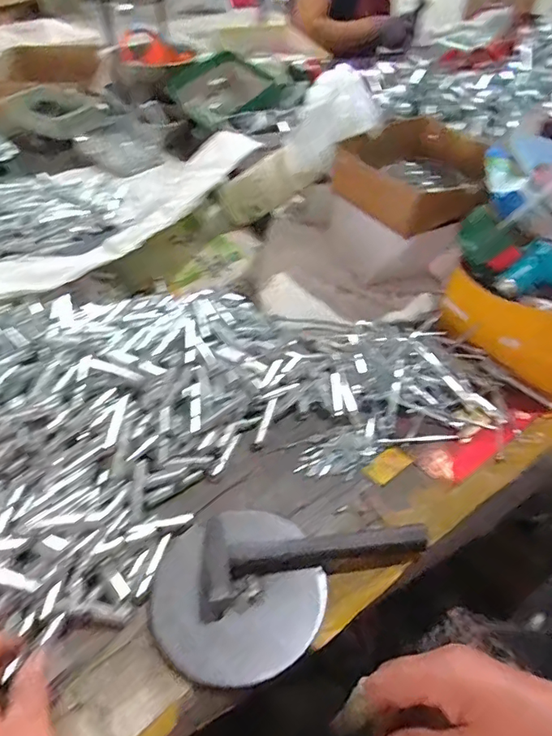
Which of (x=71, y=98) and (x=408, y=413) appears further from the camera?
(x=71, y=98)

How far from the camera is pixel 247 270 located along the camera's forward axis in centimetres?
72.2

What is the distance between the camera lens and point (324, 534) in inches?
16.25

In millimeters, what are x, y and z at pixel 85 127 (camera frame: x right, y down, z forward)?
(-401, -507, 1055)

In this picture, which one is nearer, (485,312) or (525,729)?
(525,729)

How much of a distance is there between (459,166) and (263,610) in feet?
2.111

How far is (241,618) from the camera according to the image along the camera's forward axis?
1.187ft

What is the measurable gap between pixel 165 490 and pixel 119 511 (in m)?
0.044

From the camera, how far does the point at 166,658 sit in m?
0.347

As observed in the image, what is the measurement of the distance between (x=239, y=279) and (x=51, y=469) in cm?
38.7

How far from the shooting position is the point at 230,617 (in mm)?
362

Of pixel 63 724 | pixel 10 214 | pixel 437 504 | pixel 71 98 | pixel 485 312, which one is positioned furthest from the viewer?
pixel 71 98

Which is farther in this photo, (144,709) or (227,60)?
(227,60)

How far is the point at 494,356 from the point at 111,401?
16.07 inches

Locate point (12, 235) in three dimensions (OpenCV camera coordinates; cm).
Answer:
(-37.2, -18.8, 70.8)

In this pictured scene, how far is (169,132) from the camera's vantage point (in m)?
1.049

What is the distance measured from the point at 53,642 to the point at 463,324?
1.651ft

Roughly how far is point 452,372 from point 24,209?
2.172 feet

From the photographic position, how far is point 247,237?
75.4 centimetres

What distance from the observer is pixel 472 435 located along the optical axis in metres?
0.494

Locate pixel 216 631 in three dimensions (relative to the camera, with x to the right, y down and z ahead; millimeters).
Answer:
(-42, 186, 354)

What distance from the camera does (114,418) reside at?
439mm

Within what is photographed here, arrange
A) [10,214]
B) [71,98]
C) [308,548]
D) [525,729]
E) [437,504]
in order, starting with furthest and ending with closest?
[71,98]
[10,214]
[437,504]
[308,548]
[525,729]
